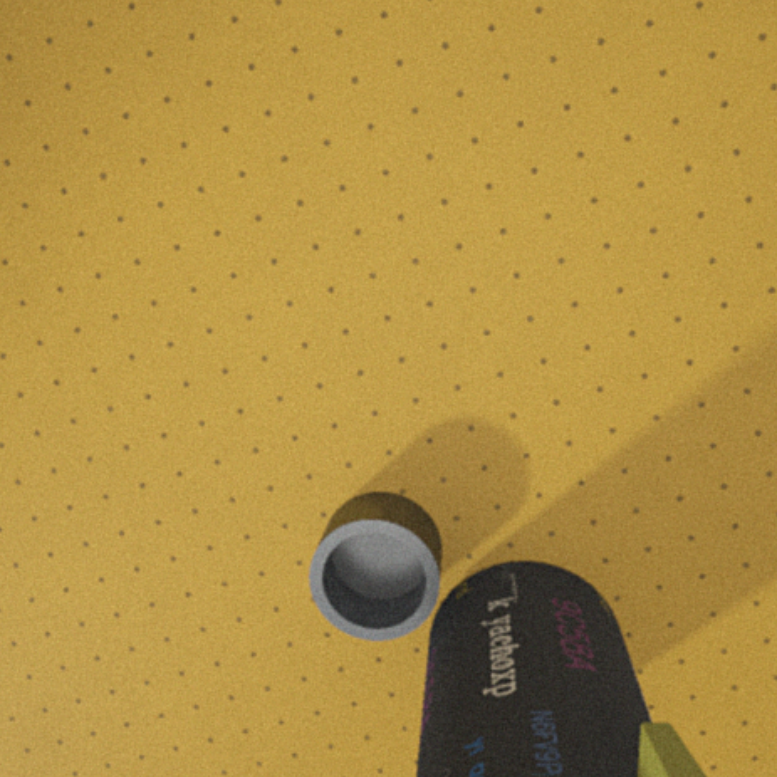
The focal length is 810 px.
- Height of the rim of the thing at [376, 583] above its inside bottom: 1.6 cm
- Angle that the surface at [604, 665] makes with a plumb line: 0 deg
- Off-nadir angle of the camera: 15 deg
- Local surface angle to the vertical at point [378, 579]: 90 deg
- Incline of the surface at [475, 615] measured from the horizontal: 90 deg
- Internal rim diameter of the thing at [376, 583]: 2.7 cm
